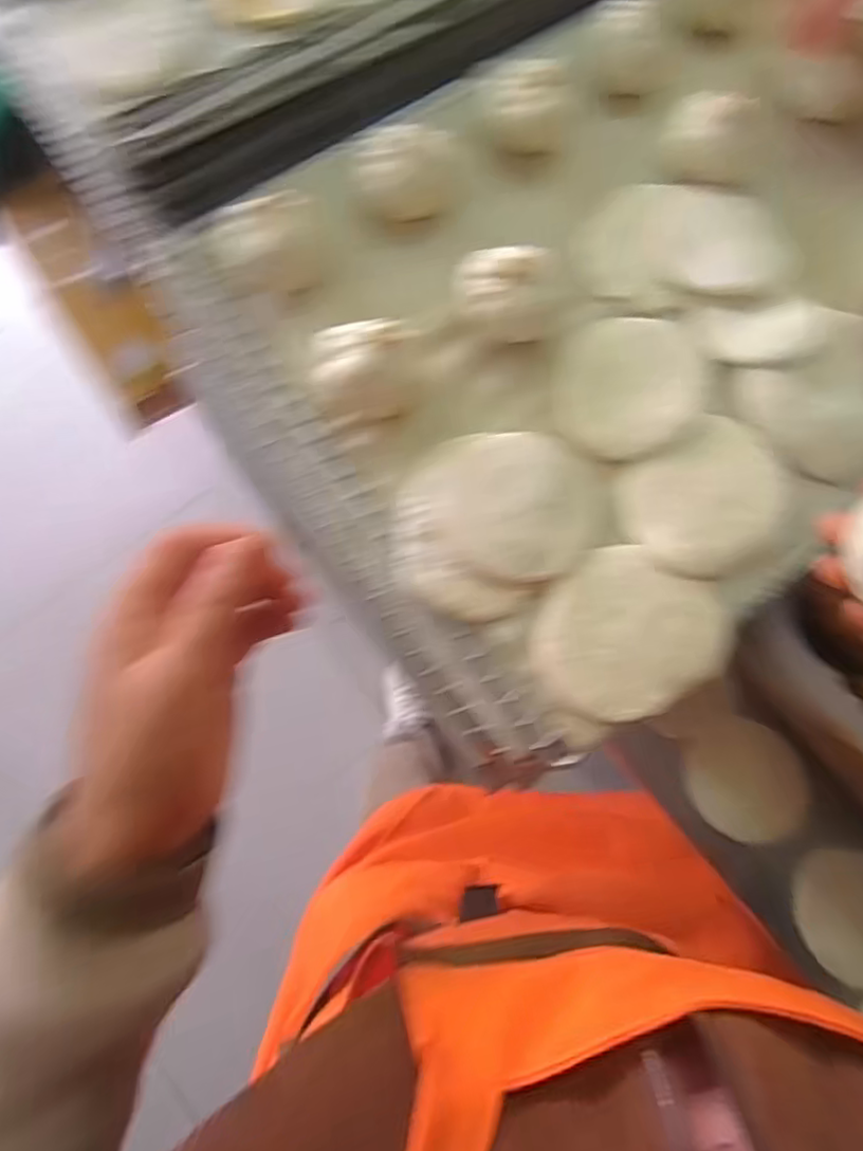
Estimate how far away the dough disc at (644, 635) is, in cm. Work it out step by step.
Endpoints: (527, 638), (735, 636)
True span: about 11.1 cm
Span in pixels = sqrt((735 - 527)^2 + (638 - 636)^2) = 208 px
Focal length: about 650 px
Distance from the camera = focal length * true span / span in pixels = 650 * 11.1 / 208 = 34.7 cm
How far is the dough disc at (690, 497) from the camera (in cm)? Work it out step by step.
Endpoints: (631, 542), (775, 456)
True span: about 9.5 cm
Span in pixels = sqrt((775 - 631)^2 + (542 - 456)^2) = 168 px
Distance from the camera = focal length * true span / span in pixels = 650 * 9.5 / 168 = 36.8 cm
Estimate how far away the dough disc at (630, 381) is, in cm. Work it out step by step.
Endpoints: (550, 390), (709, 390)
True span: about 9.7 cm
Span in pixels = 709 - 550 = 159 px
Distance from the camera = focal length * true span / span in pixels = 650 * 9.7 / 159 = 39.7 cm
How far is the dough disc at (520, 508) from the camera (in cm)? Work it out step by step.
Endpoints: (412, 504), (606, 504)
True span: about 10.6 cm
Span in pixels = 606 - 412 = 194 px
Distance from the camera = focal length * true span / span in pixels = 650 * 10.6 / 194 = 35.5 cm
